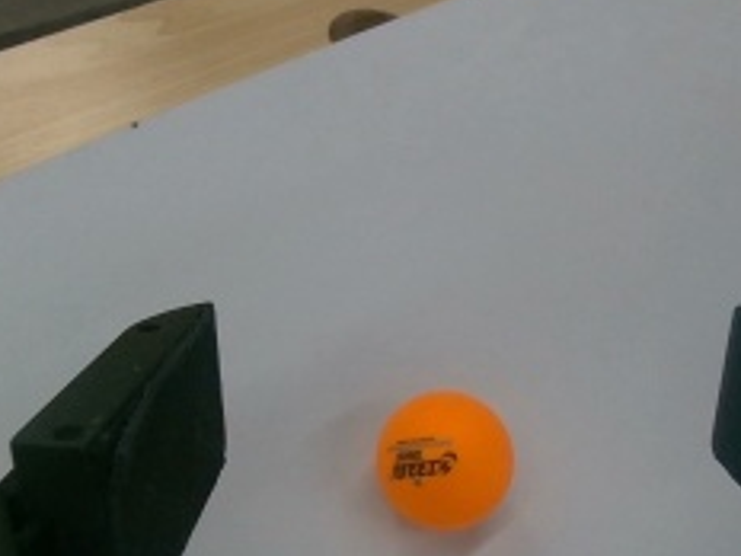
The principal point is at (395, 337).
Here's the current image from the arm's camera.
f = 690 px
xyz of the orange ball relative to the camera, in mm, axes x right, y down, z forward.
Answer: (12, 30, 187)
